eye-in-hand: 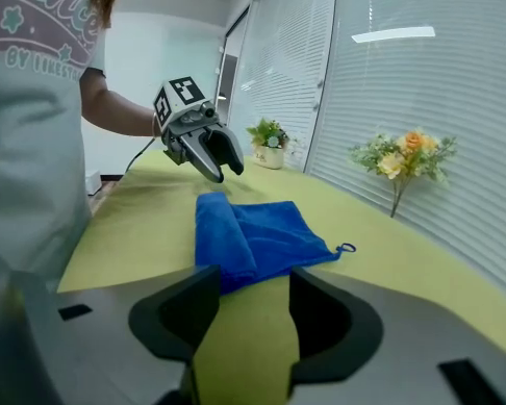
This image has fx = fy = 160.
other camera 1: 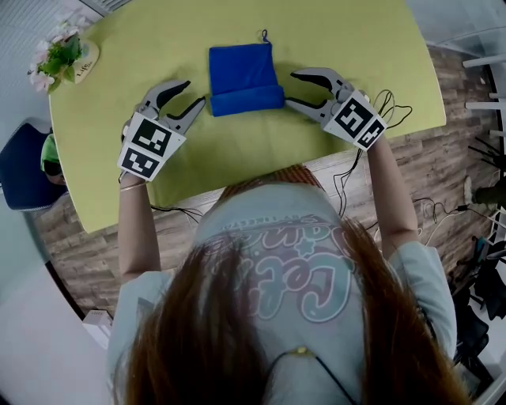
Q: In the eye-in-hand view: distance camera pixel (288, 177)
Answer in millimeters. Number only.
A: 516
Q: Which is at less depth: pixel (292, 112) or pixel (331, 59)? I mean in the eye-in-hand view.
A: pixel (331, 59)
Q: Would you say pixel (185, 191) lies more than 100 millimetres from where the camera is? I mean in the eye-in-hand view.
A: Yep
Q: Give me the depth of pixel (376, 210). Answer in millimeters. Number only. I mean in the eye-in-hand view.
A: 374
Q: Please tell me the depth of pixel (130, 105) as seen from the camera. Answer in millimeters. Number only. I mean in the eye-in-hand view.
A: 254
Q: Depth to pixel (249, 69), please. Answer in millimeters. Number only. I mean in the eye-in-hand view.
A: 1034
